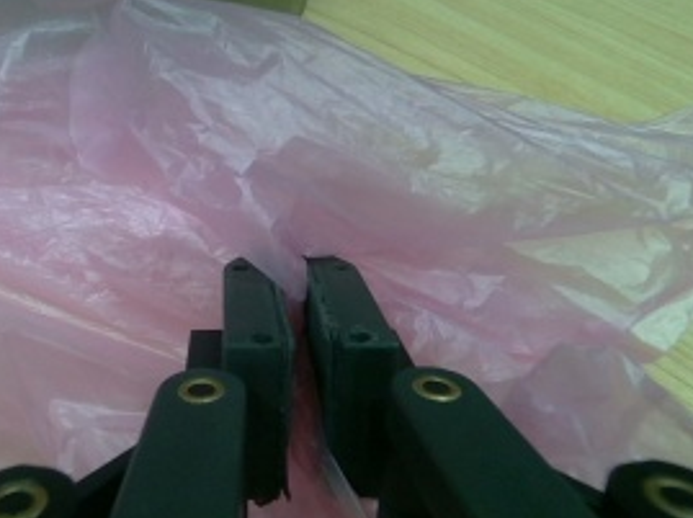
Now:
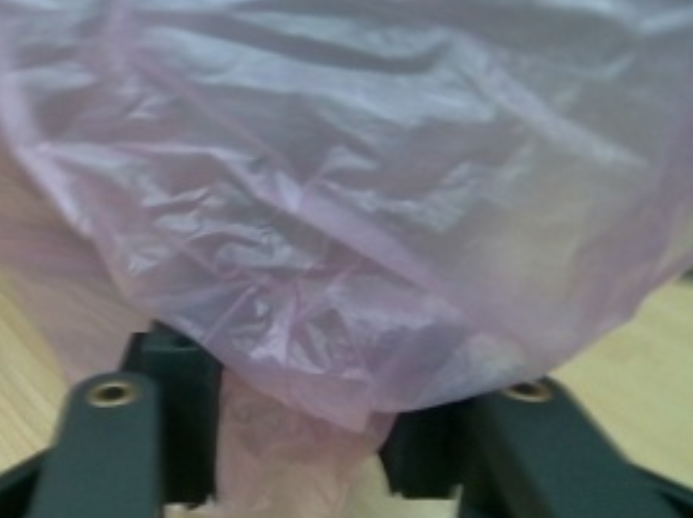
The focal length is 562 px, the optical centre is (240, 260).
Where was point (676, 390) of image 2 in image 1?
[609, 18]
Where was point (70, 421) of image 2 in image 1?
on the gripper
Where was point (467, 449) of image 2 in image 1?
on the gripper
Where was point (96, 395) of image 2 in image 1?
on the gripper
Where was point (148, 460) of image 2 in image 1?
on the gripper
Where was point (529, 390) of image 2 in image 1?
on the gripper
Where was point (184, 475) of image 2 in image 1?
on the gripper
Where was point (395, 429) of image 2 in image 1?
on the gripper
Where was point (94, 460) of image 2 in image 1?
on the gripper
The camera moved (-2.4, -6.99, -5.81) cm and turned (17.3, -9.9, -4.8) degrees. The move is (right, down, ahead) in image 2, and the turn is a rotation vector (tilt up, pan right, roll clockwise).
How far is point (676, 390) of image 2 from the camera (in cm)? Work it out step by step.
Same point in image 1: (609, 18)
Lens distortion: small
With the camera's turn undone = (609, 18) rotated by (-17.3, 9.9, 4.8) degrees = (744, 218)
Shift in y = 218 - 390 = -172 px
Pixels from centre = 218 - 260 = -42 px
Depth = (focal length * move down - pixels from centre * move ahead) / shift = (562 * (-6.99) - (-42) * (-5.81)) / (-172) = (-3928.38 - 244.02) / (-172) = -4172.4 / (-172) = 24.3 cm
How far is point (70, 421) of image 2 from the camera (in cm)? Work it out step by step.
Same point in image 1: it moves with the camera, so can't triangulate
Depth by eye ~ 6.3 cm
